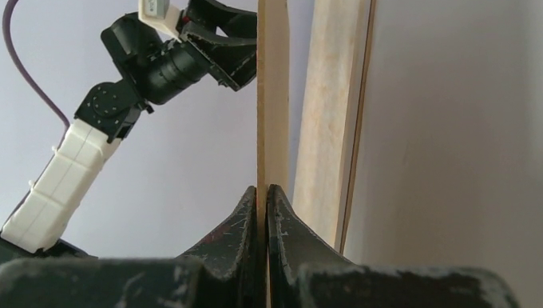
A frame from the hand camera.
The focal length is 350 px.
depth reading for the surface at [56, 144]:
722 mm.
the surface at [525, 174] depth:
185 mm.
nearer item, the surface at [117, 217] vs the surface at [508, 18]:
The surface at [508, 18].
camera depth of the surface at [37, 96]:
698 mm.
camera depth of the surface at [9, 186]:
728 mm.
